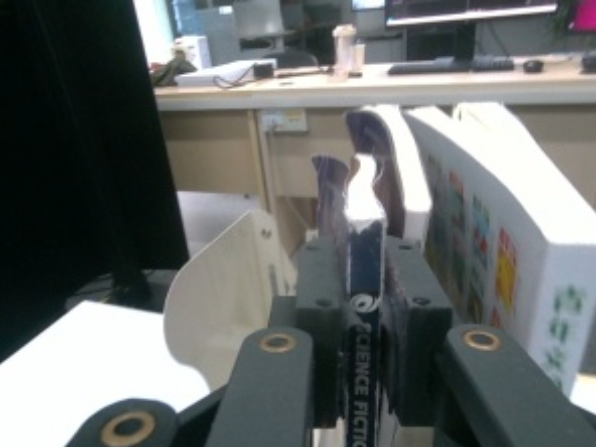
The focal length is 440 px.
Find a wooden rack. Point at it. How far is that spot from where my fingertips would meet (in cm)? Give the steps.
Where the fingertips would meet: pixel (350, 268), depth: about 11.2 cm
Wooden rack: pixel (222, 282), depth: about 35.5 cm
Ahead = object depth - fingertip depth = 35.5 - 11.2 = 24.3 cm
Right of the fingertips: about -8.4 cm
Down from the fingertips: about 2.6 cm
Straight-line distance = sqrt(ahead^2 + right^2 + down^2) = sqrt(24.3^2 + (-8.4)^2 + 2.6^2) = 25.8 cm
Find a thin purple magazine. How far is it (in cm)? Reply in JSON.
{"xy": [363, 393], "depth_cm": 8.7}
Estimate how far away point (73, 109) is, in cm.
130.8
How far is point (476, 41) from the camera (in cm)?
176.6
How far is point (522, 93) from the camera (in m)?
1.285
